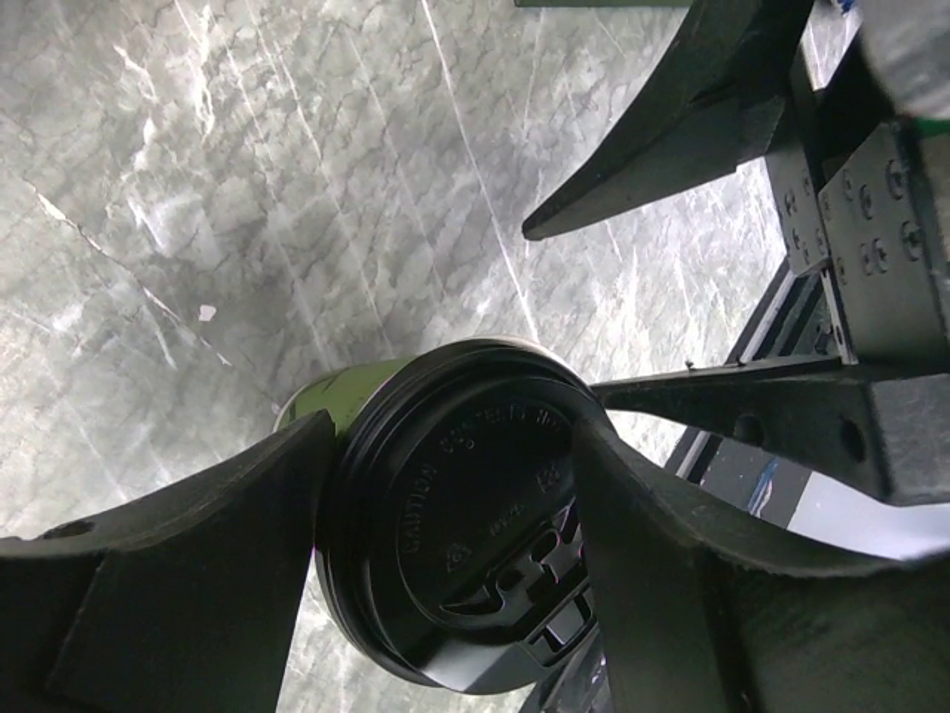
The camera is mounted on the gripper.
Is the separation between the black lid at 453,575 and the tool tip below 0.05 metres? yes
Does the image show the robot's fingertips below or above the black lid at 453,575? above
